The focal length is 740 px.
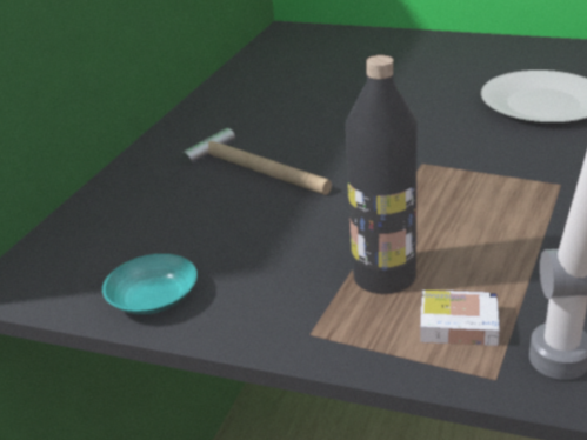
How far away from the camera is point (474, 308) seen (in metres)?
0.91

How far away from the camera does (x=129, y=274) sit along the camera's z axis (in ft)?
3.46

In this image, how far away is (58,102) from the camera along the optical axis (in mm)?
1232

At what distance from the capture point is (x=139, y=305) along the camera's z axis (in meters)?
1.02

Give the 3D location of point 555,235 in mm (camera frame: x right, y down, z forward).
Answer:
(387, 23, 1070)

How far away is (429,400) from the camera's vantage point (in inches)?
32.56

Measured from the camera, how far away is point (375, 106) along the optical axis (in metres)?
0.86

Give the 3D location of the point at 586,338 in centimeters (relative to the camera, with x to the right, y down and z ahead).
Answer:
(34.0, 13.7, 83.6)

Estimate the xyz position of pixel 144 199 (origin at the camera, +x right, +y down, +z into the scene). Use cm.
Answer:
(-24.6, -3.4, 126.1)

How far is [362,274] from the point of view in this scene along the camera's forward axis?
99.1cm

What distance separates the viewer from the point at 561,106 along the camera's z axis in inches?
55.99

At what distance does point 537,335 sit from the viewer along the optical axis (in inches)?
33.35
